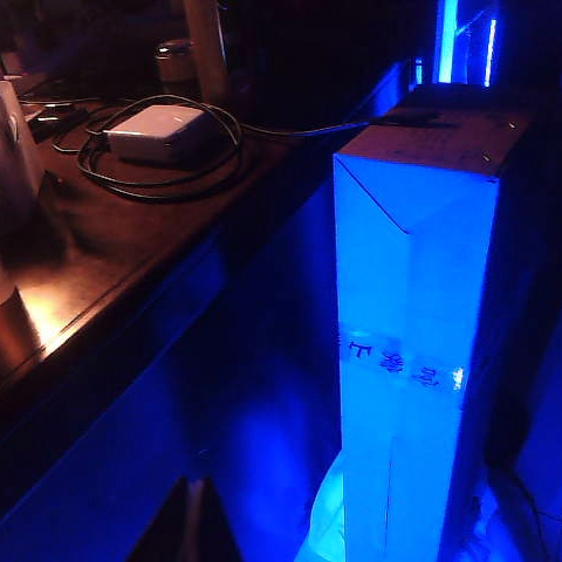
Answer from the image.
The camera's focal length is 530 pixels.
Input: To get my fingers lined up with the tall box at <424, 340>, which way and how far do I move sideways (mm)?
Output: 149mm right
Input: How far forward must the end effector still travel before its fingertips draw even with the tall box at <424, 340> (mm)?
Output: 283mm
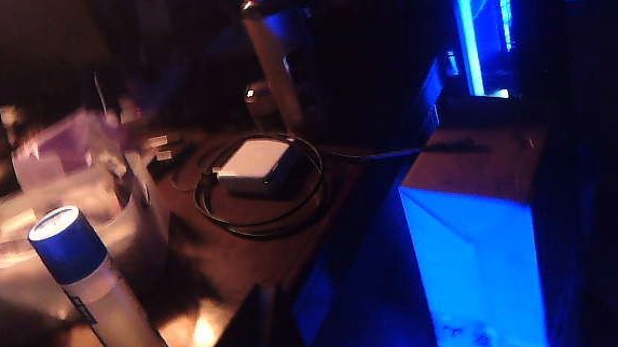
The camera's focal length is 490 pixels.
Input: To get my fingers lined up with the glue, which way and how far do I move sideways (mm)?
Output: 150mm left
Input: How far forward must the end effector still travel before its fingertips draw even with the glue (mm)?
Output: 167mm
